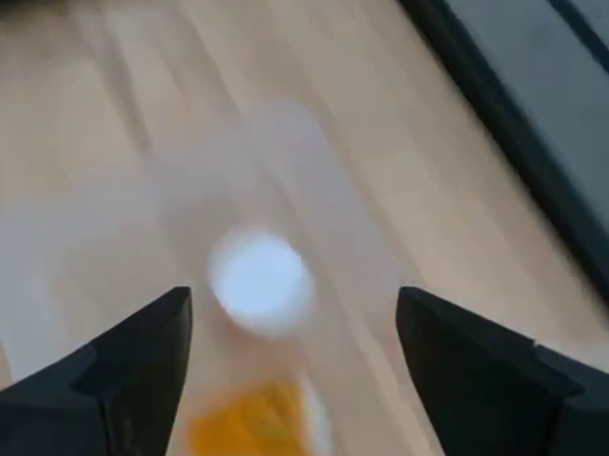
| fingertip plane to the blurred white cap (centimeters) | 9 |
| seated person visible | no |
